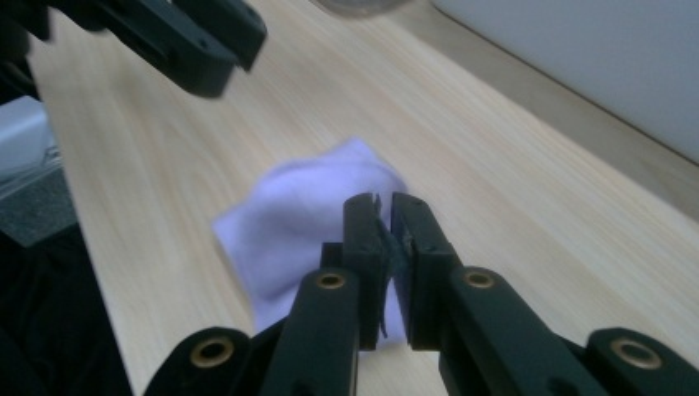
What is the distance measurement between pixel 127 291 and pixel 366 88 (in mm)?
175

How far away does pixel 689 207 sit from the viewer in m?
0.17

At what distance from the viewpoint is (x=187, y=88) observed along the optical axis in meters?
0.13

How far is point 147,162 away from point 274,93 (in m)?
0.09

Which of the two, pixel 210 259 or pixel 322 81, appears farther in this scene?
pixel 322 81

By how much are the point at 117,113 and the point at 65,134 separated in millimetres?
35

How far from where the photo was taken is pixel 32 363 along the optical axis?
241mm

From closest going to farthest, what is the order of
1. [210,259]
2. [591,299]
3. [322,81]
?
[591,299] < [210,259] < [322,81]

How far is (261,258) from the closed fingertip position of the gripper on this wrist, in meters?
0.08

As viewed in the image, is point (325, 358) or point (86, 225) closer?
point (325, 358)

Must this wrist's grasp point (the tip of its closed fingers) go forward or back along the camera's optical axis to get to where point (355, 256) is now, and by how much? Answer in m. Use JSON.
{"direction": "back", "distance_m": 0.044}

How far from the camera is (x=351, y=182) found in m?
0.18

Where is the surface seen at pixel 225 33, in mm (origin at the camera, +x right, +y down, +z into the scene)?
(-50, -66, 144)

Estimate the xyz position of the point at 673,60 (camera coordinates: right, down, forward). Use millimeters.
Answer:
(140, -59, 154)

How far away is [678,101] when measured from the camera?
163 mm

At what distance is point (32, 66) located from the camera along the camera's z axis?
0.27 metres

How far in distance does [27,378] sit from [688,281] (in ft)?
1.22

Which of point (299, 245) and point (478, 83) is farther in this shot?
point (478, 83)

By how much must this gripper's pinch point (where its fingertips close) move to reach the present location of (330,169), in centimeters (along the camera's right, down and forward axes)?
(-1.8, -2.2, 7.7)

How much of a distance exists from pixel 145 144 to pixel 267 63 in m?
0.10

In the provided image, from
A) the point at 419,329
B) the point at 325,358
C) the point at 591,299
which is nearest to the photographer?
the point at 325,358

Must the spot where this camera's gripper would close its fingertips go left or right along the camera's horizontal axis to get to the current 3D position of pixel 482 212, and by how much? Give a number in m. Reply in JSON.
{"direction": "right", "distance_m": 0.057}

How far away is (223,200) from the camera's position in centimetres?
19.5

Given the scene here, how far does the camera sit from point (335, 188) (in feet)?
0.60

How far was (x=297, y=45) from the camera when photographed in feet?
0.84

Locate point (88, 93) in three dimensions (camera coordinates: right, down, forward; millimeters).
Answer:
(-184, -74, 250)
